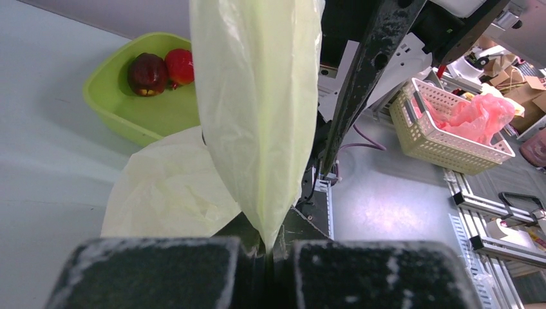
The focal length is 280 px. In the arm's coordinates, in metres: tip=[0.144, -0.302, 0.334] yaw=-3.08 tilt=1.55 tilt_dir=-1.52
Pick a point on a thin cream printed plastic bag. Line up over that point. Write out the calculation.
Thin cream printed plastic bag: pixel (258, 96)
Spot straight below the gripper: (199, 307)
Error right in the picture ≈ -0.028 m (measured parallel to the ground, though from here the point appears right of the landing spot)
Error up in the picture ≈ -0.015 m (measured parallel to the ground, though from here the point appears above the landing spot)
Picture right, in the arm's axes = (cos(yaw), sin(yaw)) = (cos(-3.08), sin(-3.08)) = (-0.998, -0.062)
Picture up, in the arm's axes = (-sin(yaw), cos(yaw)) = (0.062, -0.998)
Move = error right · picture right + error up · picture up = -0.028 · (-0.998, -0.062) + (-0.015) · (0.062, -0.998) = (0.027, 0.017) m
New position = tip + move = (0.144, -0.302) + (0.027, 0.017) = (0.171, -0.285) m
Length of the move = √(0.027² + 0.017²) = 0.032 m
Lined up already (within 0.02 m)? 0.032 ≥ 0.02, so no
